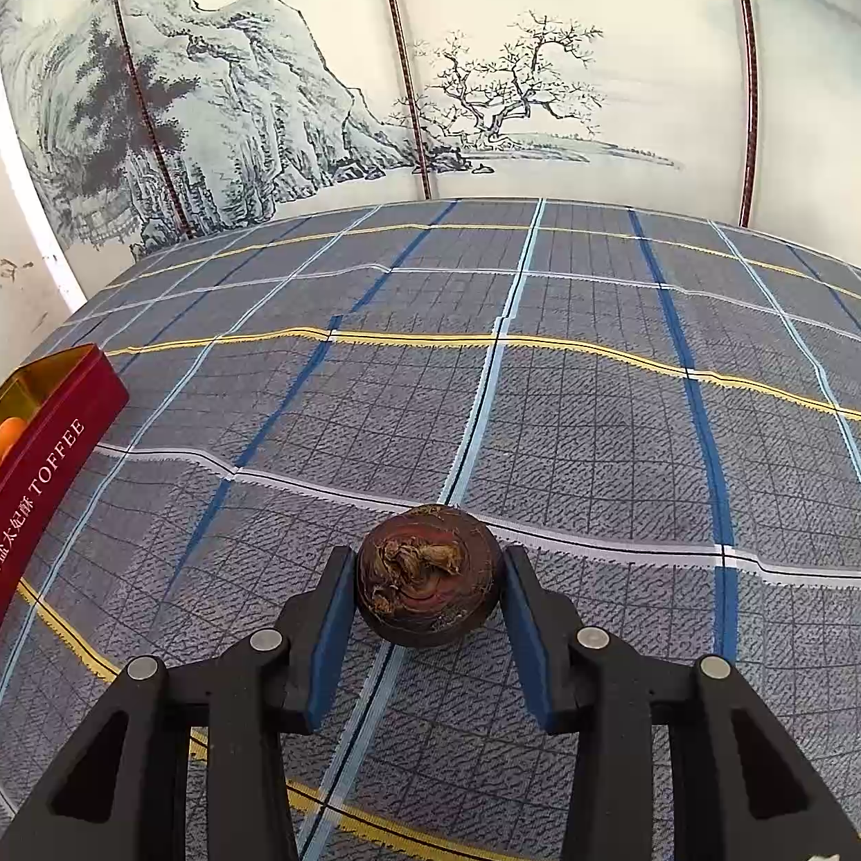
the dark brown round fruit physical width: 38mm
